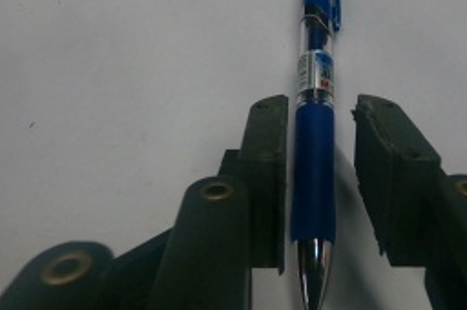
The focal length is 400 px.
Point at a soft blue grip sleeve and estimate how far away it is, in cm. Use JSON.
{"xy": [312, 146], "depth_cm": 9.4}
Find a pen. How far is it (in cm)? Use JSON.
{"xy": [312, 228], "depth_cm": 8.4}
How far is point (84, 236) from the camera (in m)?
0.110
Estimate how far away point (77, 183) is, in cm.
11.9
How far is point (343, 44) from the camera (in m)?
0.137
